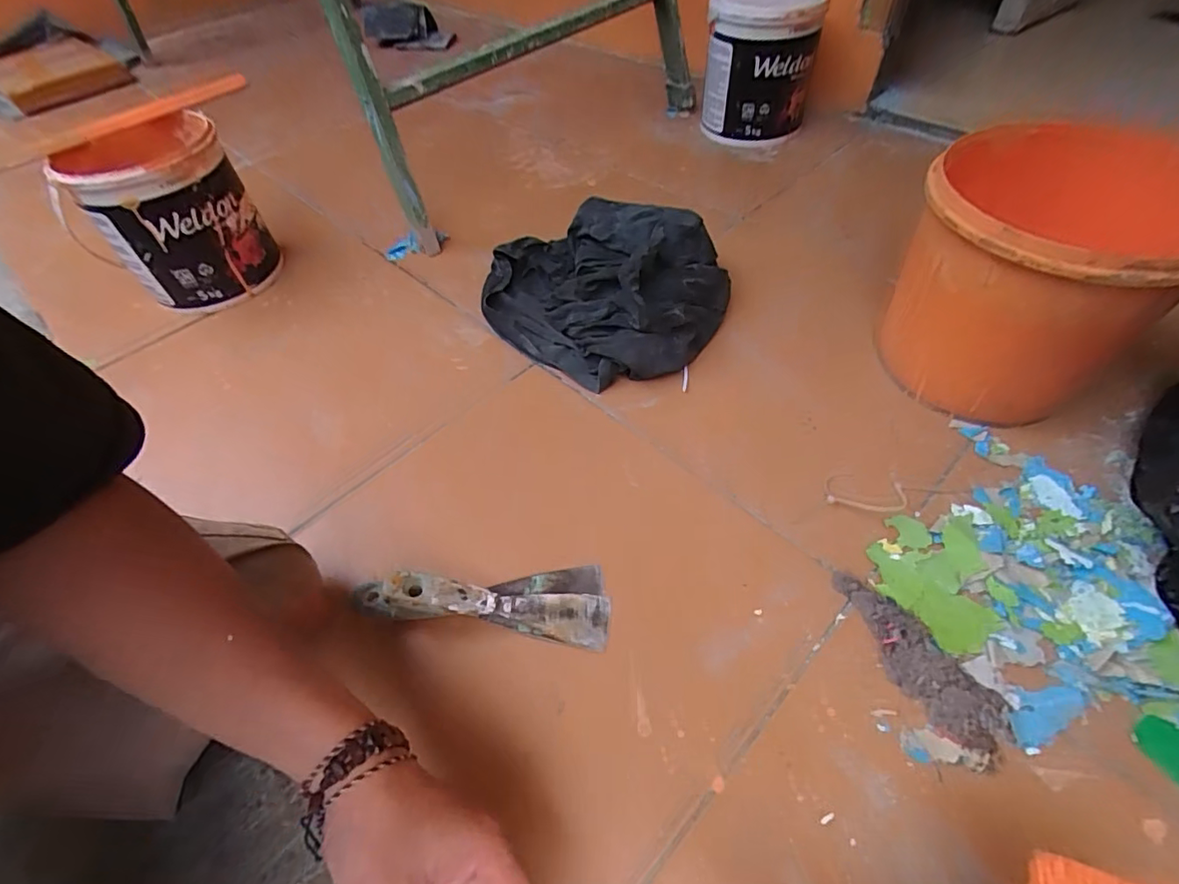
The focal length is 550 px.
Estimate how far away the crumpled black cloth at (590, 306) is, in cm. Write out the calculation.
Endpoints: (481, 294), (731, 294)
True size ~ 30.1 cm
Size in pixels = 731 - 481 = 250 px
Distance = focal length * true size / size in pixels = 550 * 30.1 / 250 = 66.2 cm
